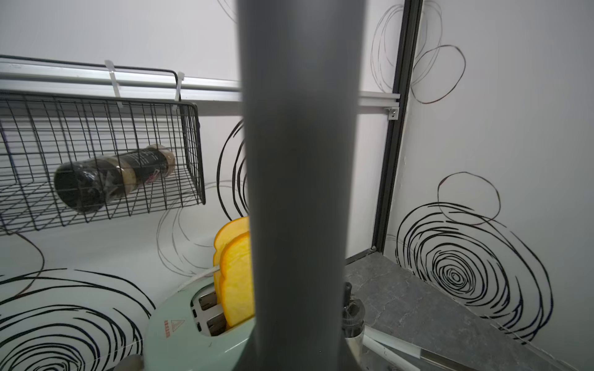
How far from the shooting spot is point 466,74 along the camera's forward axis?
44.3 centimetres

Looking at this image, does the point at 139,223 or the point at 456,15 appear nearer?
the point at 139,223

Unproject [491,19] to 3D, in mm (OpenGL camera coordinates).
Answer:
(378, 304, -399)

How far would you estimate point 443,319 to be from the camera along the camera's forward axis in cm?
43.1

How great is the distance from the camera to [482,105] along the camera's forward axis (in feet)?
1.405

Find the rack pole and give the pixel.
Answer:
(296, 179)

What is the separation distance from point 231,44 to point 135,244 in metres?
0.352

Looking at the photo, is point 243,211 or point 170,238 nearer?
point 170,238

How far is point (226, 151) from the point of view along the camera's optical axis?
0.388m

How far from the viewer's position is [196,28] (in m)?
0.309

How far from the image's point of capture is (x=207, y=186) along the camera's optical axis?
38.7 centimetres

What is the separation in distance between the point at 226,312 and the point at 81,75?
30.9 cm

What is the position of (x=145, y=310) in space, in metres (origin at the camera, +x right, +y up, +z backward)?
(-0.277, -0.213, -0.383)

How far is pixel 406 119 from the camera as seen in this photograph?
57.1 centimetres

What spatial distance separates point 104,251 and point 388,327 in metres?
0.528

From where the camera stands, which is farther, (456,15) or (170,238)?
(456,15)

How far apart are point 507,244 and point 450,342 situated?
0.222 m

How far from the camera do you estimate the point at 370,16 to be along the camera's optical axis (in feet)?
1.531
